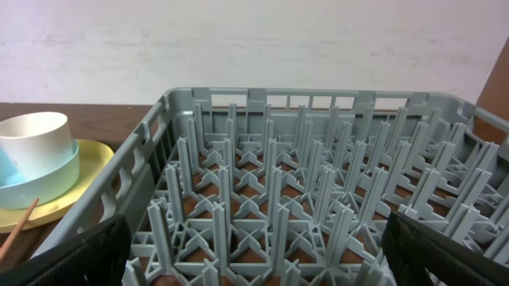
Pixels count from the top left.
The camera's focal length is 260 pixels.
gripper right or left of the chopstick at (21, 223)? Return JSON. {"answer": "right"}
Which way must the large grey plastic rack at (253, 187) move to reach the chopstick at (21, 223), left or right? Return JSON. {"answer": "left"}
